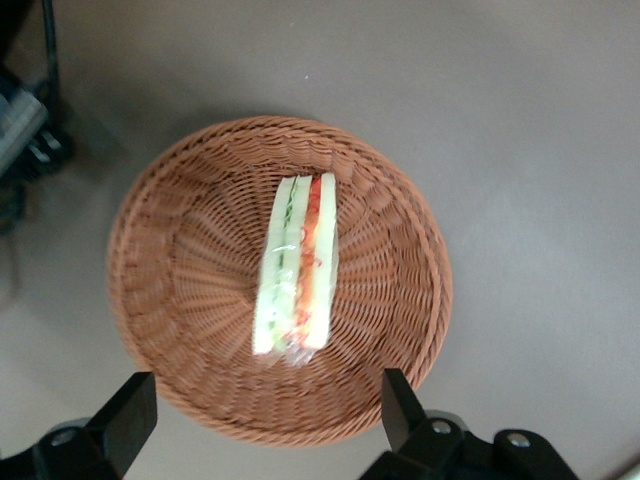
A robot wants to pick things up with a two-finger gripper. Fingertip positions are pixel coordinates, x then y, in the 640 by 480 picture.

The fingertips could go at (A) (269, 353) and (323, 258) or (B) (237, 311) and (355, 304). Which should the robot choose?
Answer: B

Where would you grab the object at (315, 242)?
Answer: [[238, 311], [355, 303]]

